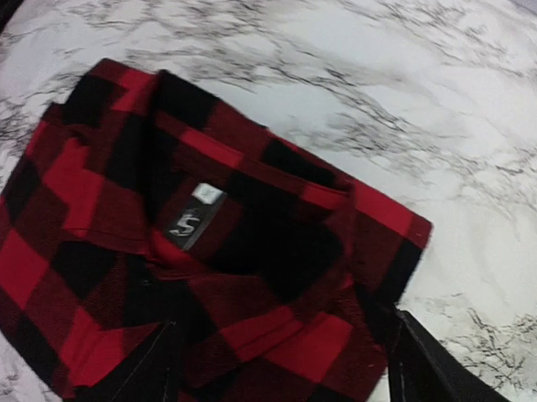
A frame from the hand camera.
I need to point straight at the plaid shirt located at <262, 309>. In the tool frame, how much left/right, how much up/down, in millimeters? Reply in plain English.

Move 7 millimeters to the left and 29 millimeters down.

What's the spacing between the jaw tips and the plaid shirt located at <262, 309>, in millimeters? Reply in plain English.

Something like 48 millimeters.

